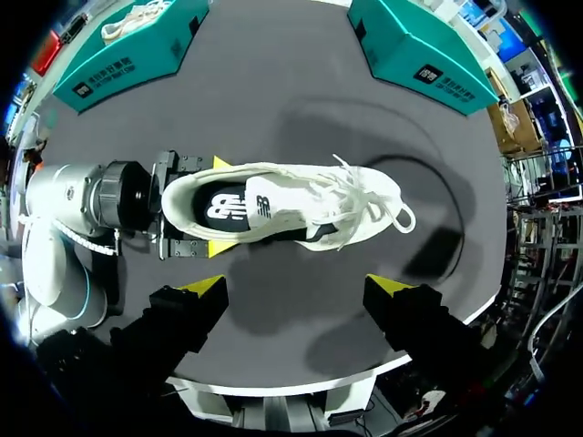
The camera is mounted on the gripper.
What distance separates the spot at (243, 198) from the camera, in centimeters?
Approximately 22.2 centimeters.
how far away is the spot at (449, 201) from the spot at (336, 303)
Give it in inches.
They're about 12.6 inches apart.
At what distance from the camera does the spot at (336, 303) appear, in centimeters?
Roughly 27.5 centimeters.
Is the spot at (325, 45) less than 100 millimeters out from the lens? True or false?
False.
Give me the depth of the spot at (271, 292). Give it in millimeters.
About 263 millimeters.
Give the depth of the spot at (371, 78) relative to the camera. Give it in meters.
It's 0.307 meters away.
